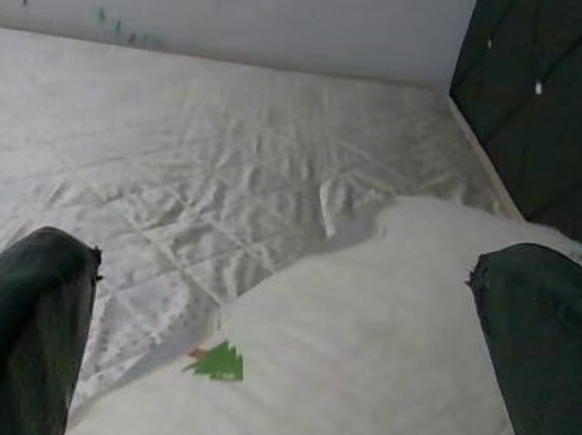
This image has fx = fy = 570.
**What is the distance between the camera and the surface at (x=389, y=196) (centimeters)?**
~94.8 cm

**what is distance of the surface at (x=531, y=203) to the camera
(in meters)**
~0.927 m

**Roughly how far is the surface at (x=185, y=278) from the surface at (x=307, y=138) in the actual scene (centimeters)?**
~46.3 cm

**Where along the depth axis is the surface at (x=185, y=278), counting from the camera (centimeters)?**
~69.6 cm

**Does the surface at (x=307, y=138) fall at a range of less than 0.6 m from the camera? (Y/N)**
N

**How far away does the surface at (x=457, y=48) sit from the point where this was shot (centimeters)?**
~135.1 cm

